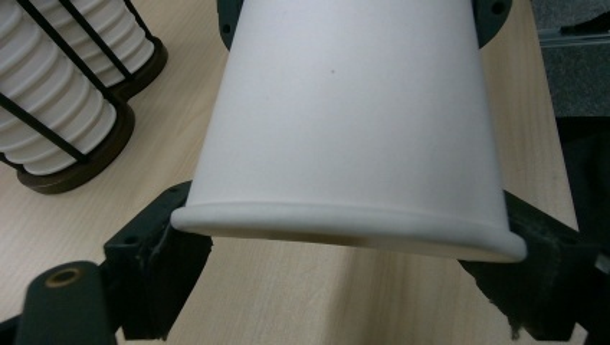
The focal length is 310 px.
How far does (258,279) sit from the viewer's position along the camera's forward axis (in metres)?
0.17

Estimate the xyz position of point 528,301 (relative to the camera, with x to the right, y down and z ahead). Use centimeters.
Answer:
(4.9, 2.8, 6.8)

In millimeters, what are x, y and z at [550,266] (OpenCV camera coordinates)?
(48, 19, 61)

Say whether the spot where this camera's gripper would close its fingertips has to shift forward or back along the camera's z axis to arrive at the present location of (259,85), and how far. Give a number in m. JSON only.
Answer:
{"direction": "back", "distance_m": 0.047}

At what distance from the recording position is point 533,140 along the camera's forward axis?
0.17 metres

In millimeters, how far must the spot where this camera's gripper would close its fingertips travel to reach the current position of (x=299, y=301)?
71

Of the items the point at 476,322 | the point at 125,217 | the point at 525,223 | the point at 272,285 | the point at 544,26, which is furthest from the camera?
the point at 544,26

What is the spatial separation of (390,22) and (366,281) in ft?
0.41

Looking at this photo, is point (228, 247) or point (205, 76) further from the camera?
point (205, 76)

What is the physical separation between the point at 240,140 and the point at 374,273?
0.12 metres

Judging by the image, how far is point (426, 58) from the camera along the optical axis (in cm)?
6.2

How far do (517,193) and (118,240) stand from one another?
0.17 metres

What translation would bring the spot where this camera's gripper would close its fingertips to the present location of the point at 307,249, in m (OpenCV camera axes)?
(-0.009, 0.034, 0.056)

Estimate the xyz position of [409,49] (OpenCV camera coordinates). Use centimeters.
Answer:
(2.0, -2.4, 6.1)

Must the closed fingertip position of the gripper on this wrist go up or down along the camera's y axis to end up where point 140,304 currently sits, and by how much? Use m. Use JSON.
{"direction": "down", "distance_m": 0.021}

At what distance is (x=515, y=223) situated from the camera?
70 mm

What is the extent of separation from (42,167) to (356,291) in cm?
24.6

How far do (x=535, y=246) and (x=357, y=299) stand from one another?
98 millimetres

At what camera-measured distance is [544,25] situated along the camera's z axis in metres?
1.06

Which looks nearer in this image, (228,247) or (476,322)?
(476,322)

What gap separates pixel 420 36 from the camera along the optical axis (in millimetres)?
62

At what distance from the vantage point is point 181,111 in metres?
0.27

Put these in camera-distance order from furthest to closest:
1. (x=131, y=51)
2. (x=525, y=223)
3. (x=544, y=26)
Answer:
(x=544, y=26) > (x=131, y=51) > (x=525, y=223)

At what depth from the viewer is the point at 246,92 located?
0.07m

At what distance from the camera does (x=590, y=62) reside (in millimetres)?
931

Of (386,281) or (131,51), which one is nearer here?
(386,281)

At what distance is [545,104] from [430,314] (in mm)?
141
